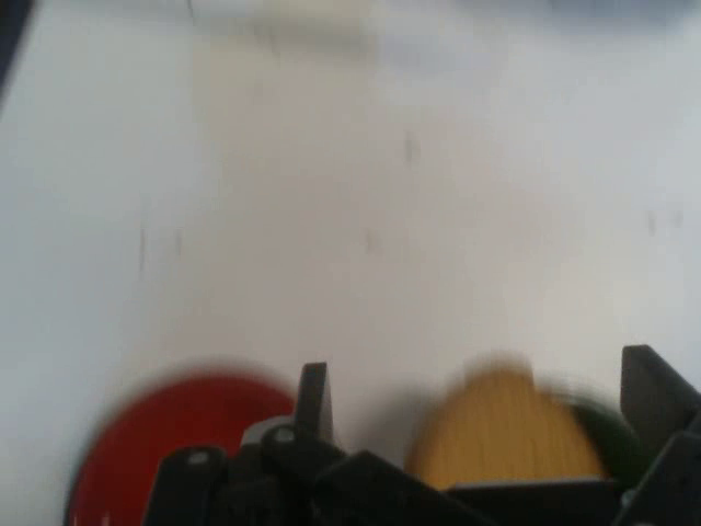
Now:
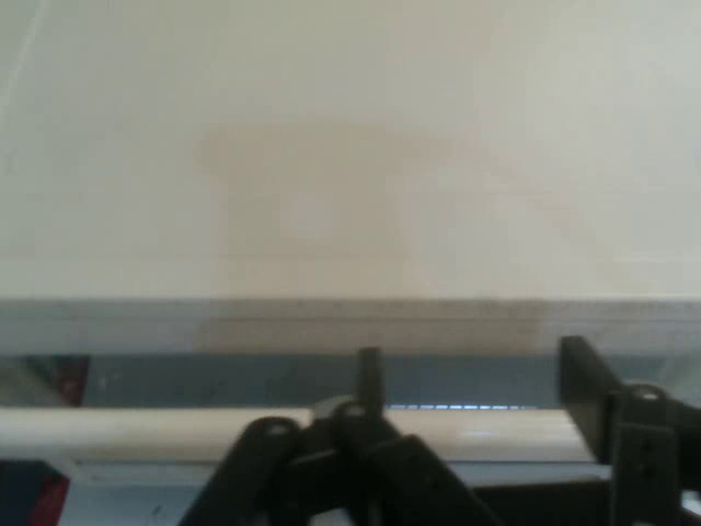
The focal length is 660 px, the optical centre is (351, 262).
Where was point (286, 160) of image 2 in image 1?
out of view
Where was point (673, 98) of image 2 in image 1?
out of view
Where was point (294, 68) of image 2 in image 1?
out of view
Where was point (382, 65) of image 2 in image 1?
out of view
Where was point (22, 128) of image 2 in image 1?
out of view
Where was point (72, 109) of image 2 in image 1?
out of view
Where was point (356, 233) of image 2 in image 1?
out of view
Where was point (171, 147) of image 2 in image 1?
out of view
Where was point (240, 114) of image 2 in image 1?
out of view
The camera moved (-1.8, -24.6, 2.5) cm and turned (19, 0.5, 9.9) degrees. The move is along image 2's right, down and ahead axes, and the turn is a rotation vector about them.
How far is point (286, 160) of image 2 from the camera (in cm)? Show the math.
Same point in image 1: out of view, so can't triangulate
Depth by eye ~ 32.2 cm
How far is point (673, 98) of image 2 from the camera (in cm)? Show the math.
Same point in image 1: out of view, so can't triangulate
Depth by eye ~ 33.8 cm
